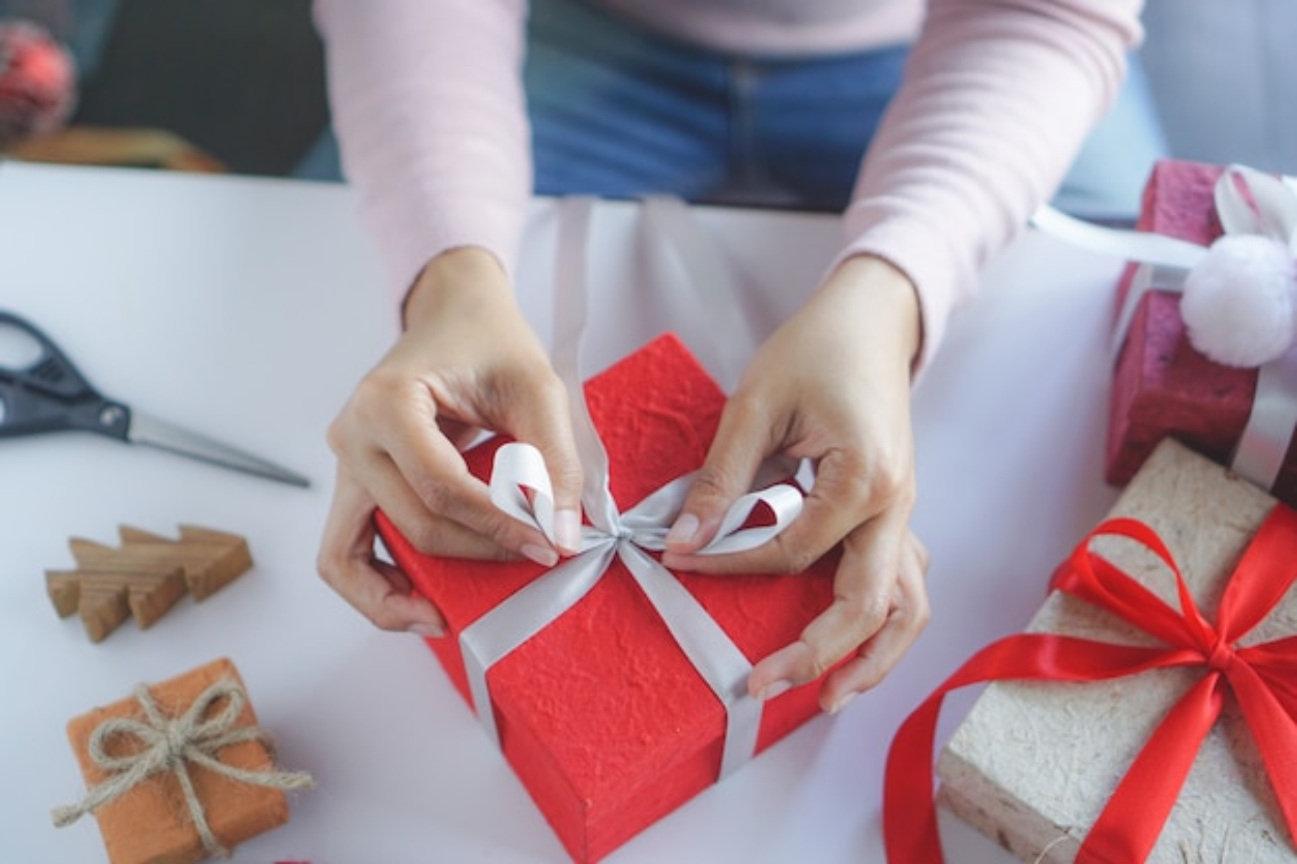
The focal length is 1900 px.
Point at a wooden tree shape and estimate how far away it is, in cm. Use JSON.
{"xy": [143, 574], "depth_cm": 70.1}
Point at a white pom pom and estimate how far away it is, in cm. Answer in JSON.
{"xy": [1242, 301], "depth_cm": 67.5}
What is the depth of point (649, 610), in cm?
63.2
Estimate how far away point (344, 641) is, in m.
0.706
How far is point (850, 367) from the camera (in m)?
0.678
